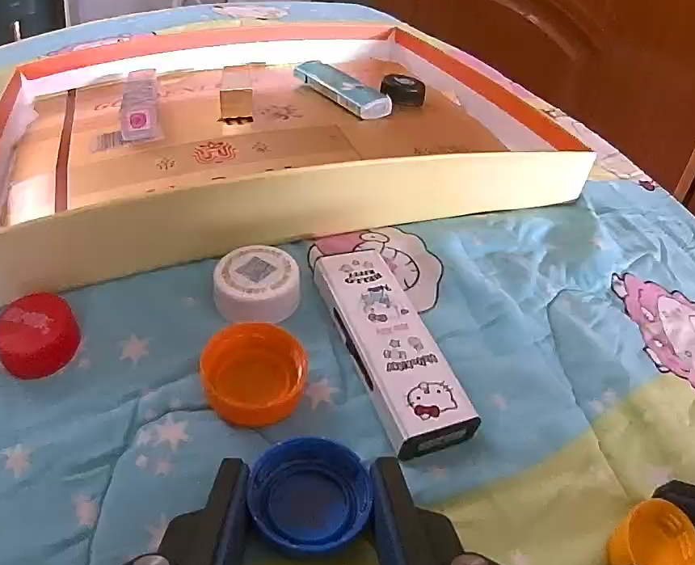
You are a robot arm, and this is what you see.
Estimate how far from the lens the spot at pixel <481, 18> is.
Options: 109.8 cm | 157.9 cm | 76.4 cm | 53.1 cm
76.4 cm
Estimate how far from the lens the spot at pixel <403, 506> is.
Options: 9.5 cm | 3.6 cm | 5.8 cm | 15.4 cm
9.5 cm
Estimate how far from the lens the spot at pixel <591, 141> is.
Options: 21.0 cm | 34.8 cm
34.8 cm
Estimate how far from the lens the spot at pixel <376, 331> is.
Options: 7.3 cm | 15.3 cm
15.3 cm
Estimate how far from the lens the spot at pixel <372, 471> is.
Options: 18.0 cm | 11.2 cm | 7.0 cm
11.2 cm
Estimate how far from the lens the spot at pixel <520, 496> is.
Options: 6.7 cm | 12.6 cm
12.6 cm
